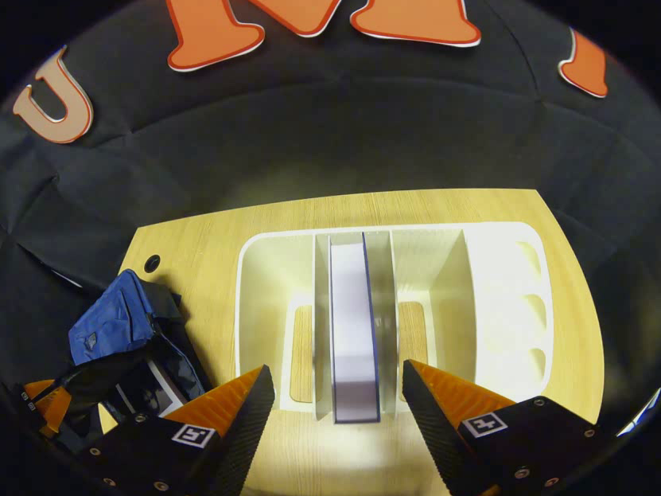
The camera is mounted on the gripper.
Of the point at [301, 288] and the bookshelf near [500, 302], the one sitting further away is the point at [301, 288].
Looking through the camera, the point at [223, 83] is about 23.3 cm away.
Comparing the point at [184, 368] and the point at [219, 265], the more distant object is the point at [219, 265].
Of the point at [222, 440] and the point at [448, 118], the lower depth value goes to the point at [222, 440].
